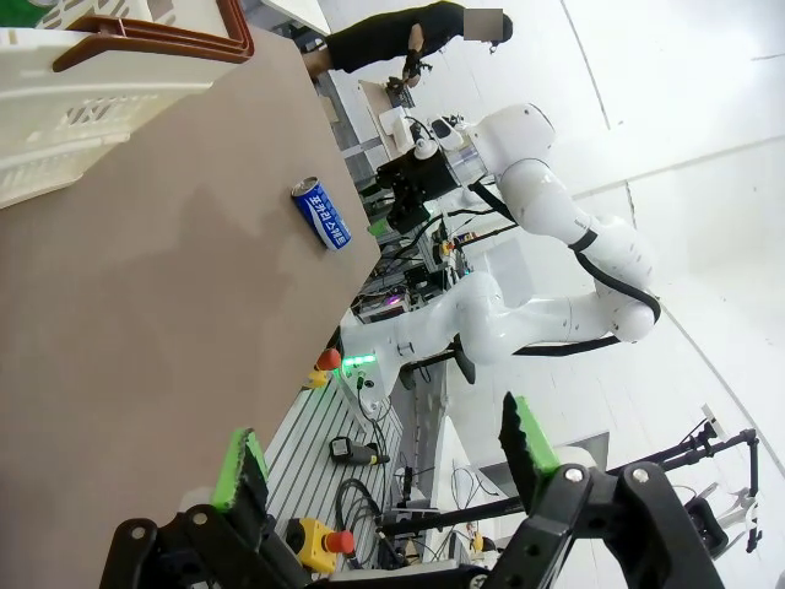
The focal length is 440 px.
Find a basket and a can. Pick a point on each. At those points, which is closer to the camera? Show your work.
Basket: at (99, 86), depth ~ 16.4 cm
Can: at (321, 212), depth ~ 74.8 cm
Depths: 16.4 < 74.8
Closer to the camera: basket
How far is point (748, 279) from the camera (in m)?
3.71
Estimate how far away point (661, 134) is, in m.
3.72
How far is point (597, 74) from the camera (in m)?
3.62
